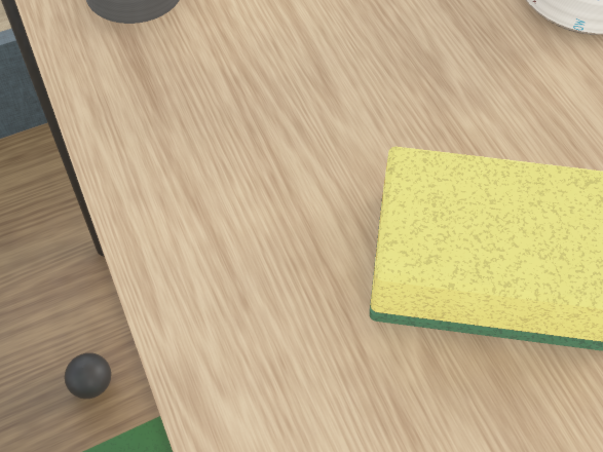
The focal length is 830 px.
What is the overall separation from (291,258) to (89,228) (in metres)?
0.58

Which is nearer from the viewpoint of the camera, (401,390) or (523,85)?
(401,390)

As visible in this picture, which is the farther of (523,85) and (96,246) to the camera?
(96,246)

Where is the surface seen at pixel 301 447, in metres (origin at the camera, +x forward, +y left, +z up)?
(0.268, 0.000, -0.071)

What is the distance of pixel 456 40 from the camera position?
0.37m

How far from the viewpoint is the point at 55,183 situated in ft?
3.09

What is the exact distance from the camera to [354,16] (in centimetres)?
37.6

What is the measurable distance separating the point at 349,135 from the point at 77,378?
1.712 ft

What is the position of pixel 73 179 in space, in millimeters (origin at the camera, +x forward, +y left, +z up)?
(773, 212, 44)

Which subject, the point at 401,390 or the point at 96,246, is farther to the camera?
the point at 96,246

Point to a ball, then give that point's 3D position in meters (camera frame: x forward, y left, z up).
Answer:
(87, 375), at (0.774, 0.197, -0.137)

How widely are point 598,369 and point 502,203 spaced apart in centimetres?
6.5

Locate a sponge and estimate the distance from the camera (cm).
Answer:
(506,250), 27.1 cm

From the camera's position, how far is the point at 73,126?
339mm

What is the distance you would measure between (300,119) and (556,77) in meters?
0.11

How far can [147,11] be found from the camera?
1.210ft

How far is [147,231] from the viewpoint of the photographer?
0.31 meters

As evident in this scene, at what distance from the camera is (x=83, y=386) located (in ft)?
2.54

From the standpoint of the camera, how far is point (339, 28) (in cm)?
37.2
